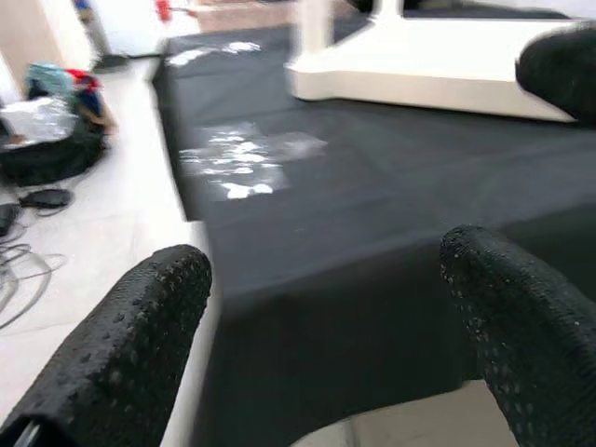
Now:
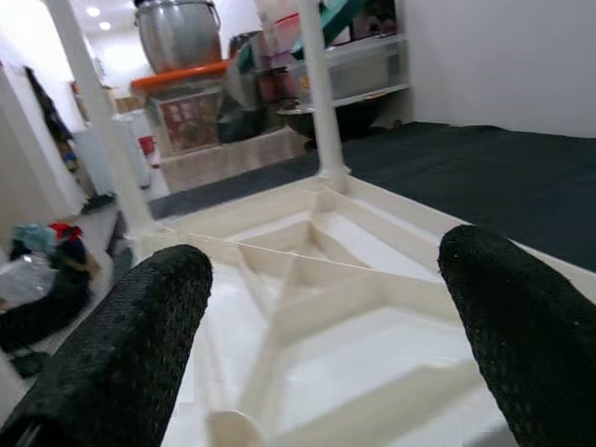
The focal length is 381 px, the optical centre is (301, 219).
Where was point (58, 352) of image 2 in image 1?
on the gripper
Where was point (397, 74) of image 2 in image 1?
out of view
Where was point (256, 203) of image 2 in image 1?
hidden
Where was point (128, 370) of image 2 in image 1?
on the gripper
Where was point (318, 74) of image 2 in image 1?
out of view
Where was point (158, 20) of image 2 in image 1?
out of view
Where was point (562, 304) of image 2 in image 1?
on the gripper
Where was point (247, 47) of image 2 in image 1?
out of view
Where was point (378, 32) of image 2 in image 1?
out of view
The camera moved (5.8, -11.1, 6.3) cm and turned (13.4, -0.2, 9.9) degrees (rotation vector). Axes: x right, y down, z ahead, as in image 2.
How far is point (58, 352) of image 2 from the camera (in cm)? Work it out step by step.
Same point in image 1: it moves with the camera, so can't triangulate
Estimated depth ≈ 6.1 cm
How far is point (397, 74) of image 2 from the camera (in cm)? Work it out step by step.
Same point in image 1: out of view, so can't triangulate
Estimated depth ≈ 110.0 cm
